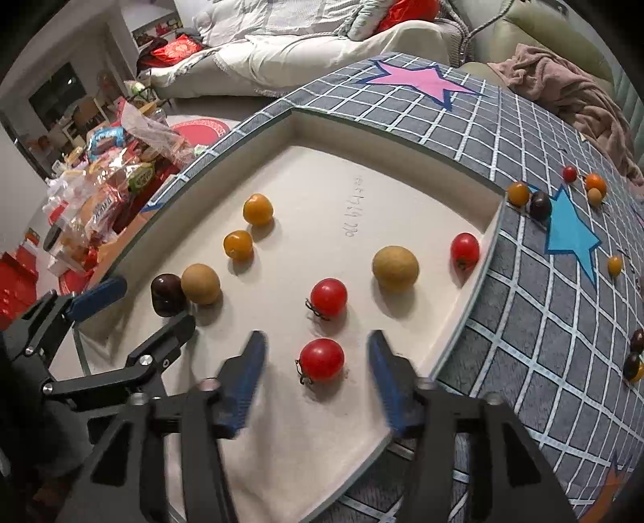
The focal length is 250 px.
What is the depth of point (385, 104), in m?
0.25
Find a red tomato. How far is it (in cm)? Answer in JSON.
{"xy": [322, 359], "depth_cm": 11.5}
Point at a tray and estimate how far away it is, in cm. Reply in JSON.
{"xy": [422, 173], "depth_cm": 17.1}
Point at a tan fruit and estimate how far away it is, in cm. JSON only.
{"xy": [396, 263], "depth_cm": 12.9}
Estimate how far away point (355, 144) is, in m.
0.19
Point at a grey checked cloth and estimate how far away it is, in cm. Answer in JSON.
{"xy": [523, 305], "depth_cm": 12.9}
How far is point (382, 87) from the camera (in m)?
0.28
